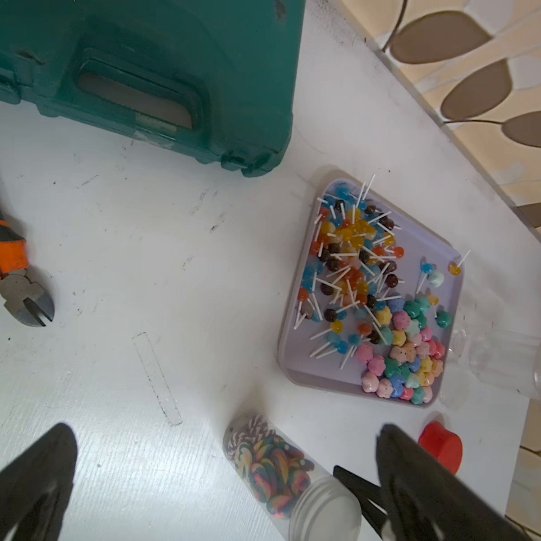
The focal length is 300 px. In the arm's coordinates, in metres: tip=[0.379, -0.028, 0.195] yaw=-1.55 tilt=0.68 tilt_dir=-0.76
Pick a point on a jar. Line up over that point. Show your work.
Jar: at (310, 508)
Where the gripper would land: (121, 333)
Gap right in the picture ≈ 0.102 m
Gap up in the picture ≈ -0.103 m
Picture right, in the arm's axes = (cos(yaw), sin(yaw)) = (cos(-1.55), sin(-1.55)) = (0.021, -1.000)
Picture up, in the arm's axes = (-sin(yaw), cos(yaw)) = (1.000, 0.021)
Move = gap right × picture right + gap up × picture up = 0.102 × (0.021, -1.000) + (-0.103) × (1.000, 0.021) = (-0.101, -0.104) m
Target = tip + move = (0.379, -0.028) + (-0.101, -0.104) = (0.278, -0.132) m
Length of the move = √((-0.101)² + (-0.104)²) = 0.145 m
Lined up before the move (within 0.02 m)? 0.145 ≥ 0.02, so no
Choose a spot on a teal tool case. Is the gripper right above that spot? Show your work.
Teal tool case: at (208, 55)
Where the gripper would land: (121, 333)
Gap right in the picture ≈ 0.050 m
Gap up in the picture ≈ 0.193 m
Picture right, in the arm's axes = (cos(yaw), sin(yaw)) = (cos(-1.55), sin(-1.55)) = (0.021, -1.000)
Picture up, in the arm's axes = (-sin(yaw), cos(yaw)) = (1.000, 0.021)
Move = gap right × picture right + gap up × picture up = 0.050 × (0.021, -1.000) + 0.193 × (1.000, 0.021) = (0.194, -0.046) m
Target = tip + move = (0.379, -0.028) + (0.194, -0.046) = (0.573, -0.074) m
Length of the move = √(0.194² + (-0.046)²) = 0.199 m
Lined up (within 0.02 m)? 0.199 ≥ 0.02, so no
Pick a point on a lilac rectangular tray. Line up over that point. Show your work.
Lilac rectangular tray: at (310, 373)
Where the gripper would land: (121, 333)
Gap right in the picture ≈ 0.207 m
Gap up in the picture ≈ -0.064 m
Picture right, in the arm's axes = (cos(yaw), sin(yaw)) = (cos(-1.55), sin(-1.55)) = (0.021, -1.000)
Picture up, in the arm's axes = (-sin(yaw), cos(yaw)) = (1.000, 0.021)
Move = gap right × picture right + gap up × picture up = 0.207 × (0.021, -1.000) + (-0.064) × (1.000, 0.021) = (-0.060, -0.208) m
Target = tip + move = (0.379, -0.028) + (-0.060, -0.208) = (0.319, -0.236) m
Length of the move = √((-0.060)² + (-0.208)²) = 0.216 m
Lined up before the move (within 0.02 m)? 0.216 ≥ 0.02, so no
